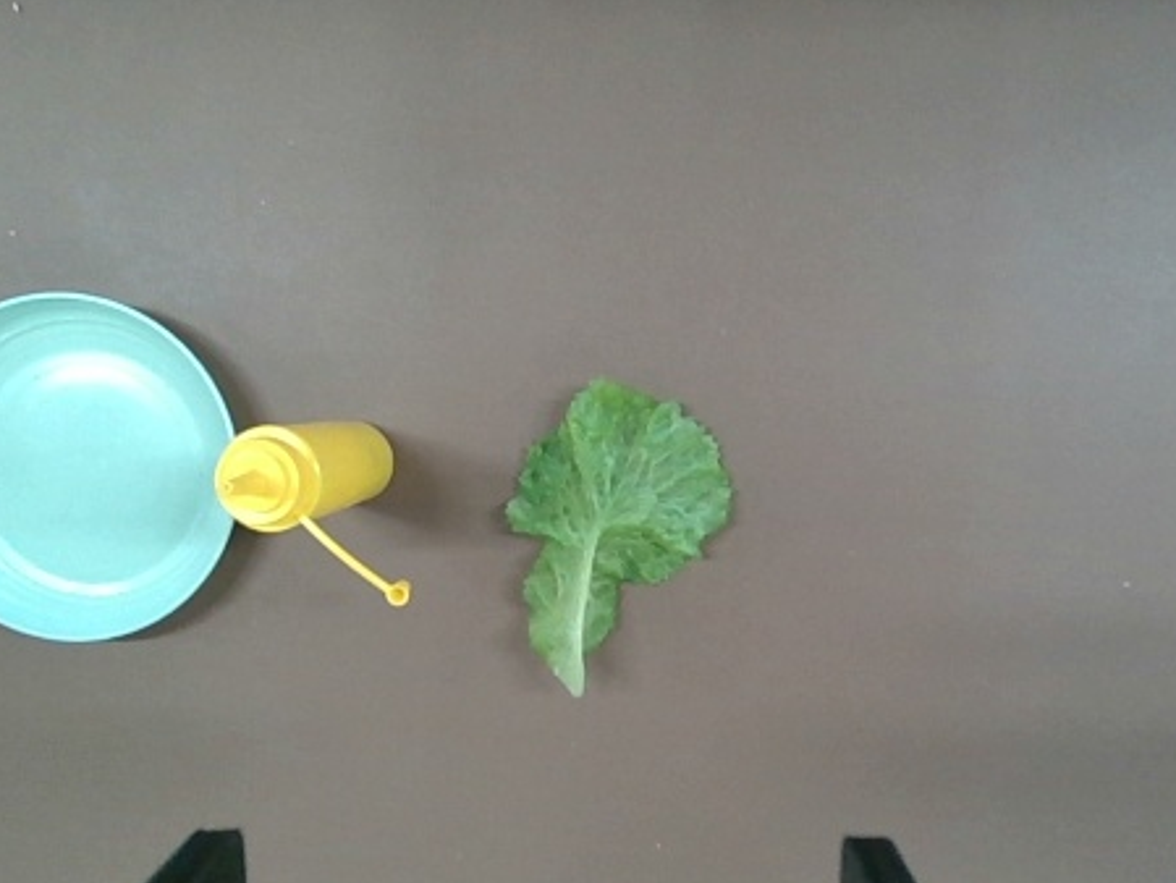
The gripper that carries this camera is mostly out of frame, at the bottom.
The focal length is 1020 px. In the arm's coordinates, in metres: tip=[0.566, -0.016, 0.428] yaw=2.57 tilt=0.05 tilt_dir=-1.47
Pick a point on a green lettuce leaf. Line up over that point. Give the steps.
Green lettuce leaf: at (614, 501)
Where the gripper would land: (618, 543)
Gap right in the picture ~ -0.001 m
Gap up in the picture ~ 0.024 m
Picture right, in the arm's axes = (cos(yaw), sin(yaw)) = (cos(2.57), sin(2.57)) = (-0.841, 0.541)
Picture up, in the arm's axes = (-sin(yaw), cos(yaw)) = (-0.541, -0.841)
Move = gap right * picture right + gap up * picture up = -0.001 * (-0.841, 0.541) + 0.024 * (-0.541, -0.841) = (-0.012, -0.021) m
Goal = tip + move = (0.566, -0.016) + (-0.012, -0.021) = (0.554, -0.037) m
Distance to move = sqrt((-0.012)**2 + (-0.021)**2) = 0.024 m
Already lined up (within 0.02 m)? 0.024 >= 0.02, so no
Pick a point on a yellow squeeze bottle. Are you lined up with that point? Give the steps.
Yellow squeeze bottle: at (312, 475)
Where the gripper would land: (618, 543)
Gap right in the picture ~ -0.133 m
Gap up in the picture ~ 0.048 m
Picture right, in the arm's axes = (cos(yaw), sin(yaw)) = (cos(2.57), sin(2.57)) = (-0.841, 0.541)
Picture up, in the arm's axes = (-sin(yaw), cos(yaw)) = (-0.541, -0.841)
Move = gap right * picture right + gap up * picture up = -0.133 * (-0.841, 0.541) + 0.048 * (-0.541, -0.841) = (0.086, -0.112) m
Goal = tip + move = (0.566, -0.016) + (0.086, -0.112) = (0.652, -0.128) m
Distance to move = sqrt(0.086**2 + (-0.112)**2) = 0.141 m
Lined up (within 0.02 m)? 0.141 >= 0.02, so no
